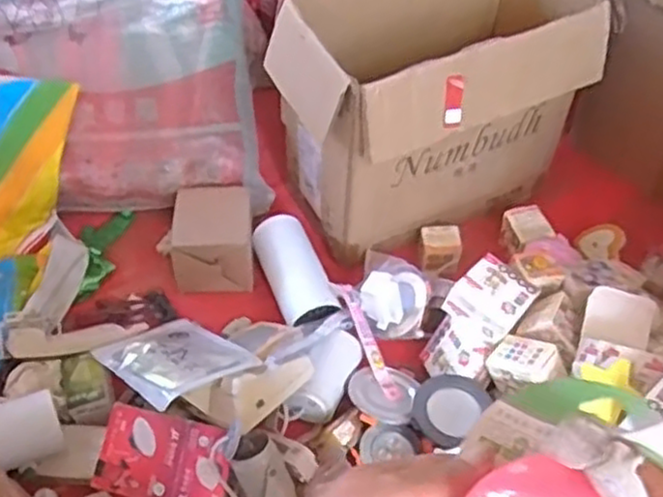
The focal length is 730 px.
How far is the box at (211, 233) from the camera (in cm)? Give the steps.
Edges: (209, 186), (209, 293)
Physical size: about 15.3 cm
Apparent size = 293 - 186 = 107 px
Depth = focal length * physical size / apparent size = 730 * 15.3 / 107 = 104.4 cm
